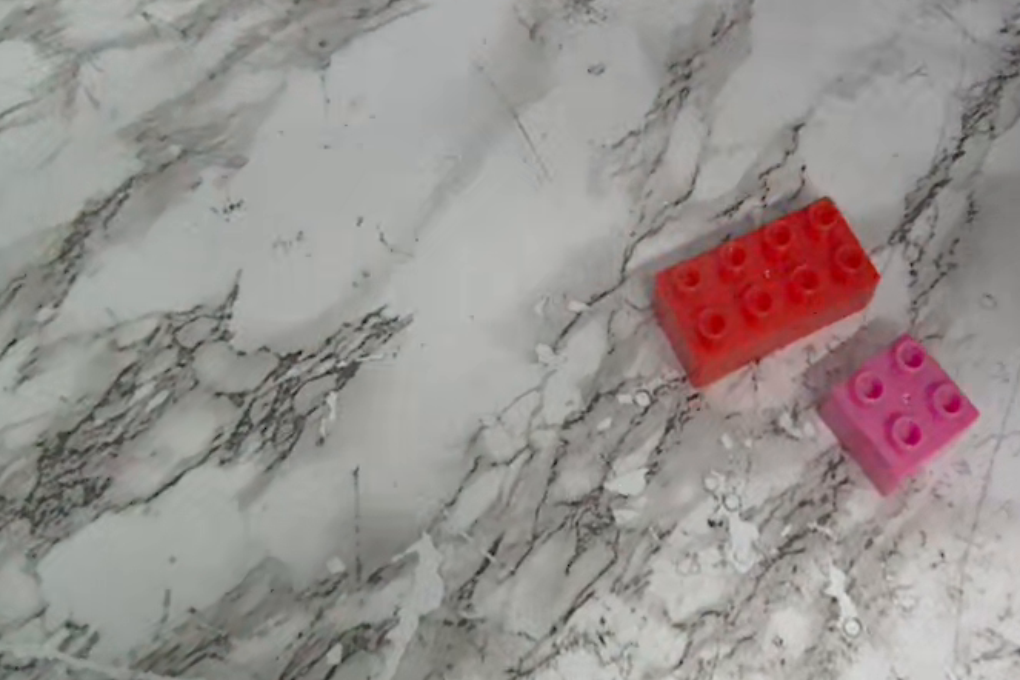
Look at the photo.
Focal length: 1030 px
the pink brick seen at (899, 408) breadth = 0.035 m
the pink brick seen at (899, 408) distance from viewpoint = 0.291 m
